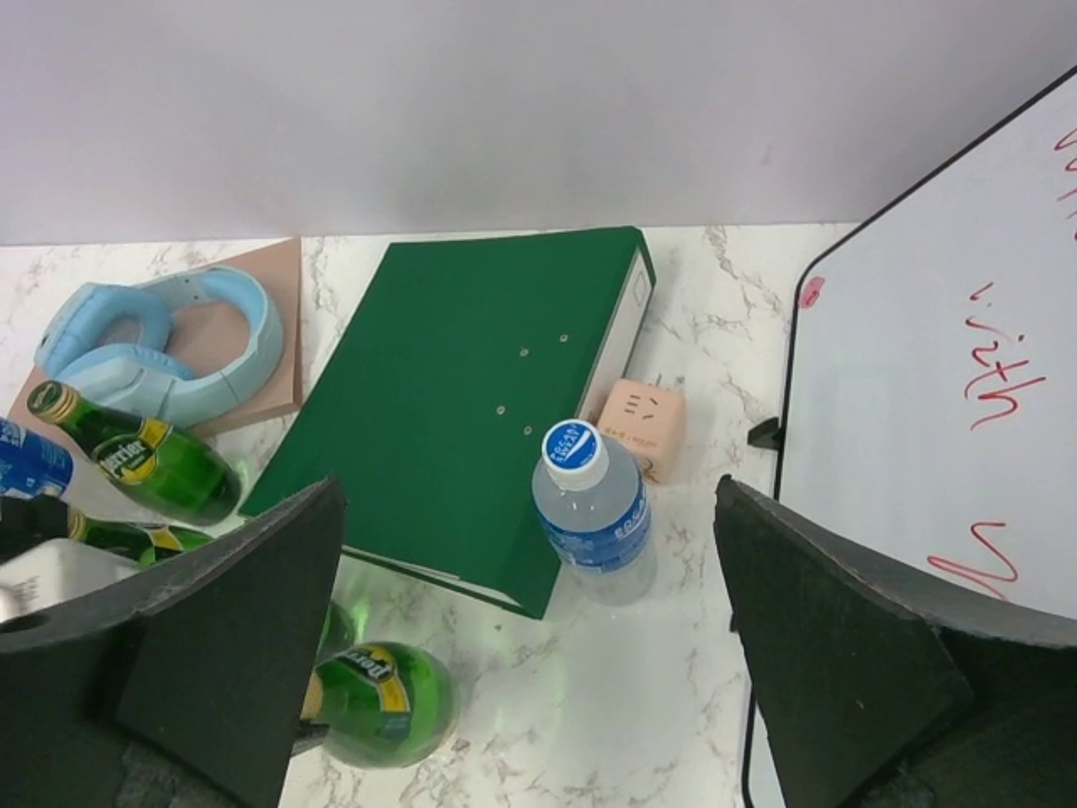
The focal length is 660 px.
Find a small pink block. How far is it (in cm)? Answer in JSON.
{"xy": [645, 426], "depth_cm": 48.0}
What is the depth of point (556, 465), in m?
0.314
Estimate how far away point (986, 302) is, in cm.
36.3
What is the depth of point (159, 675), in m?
0.076
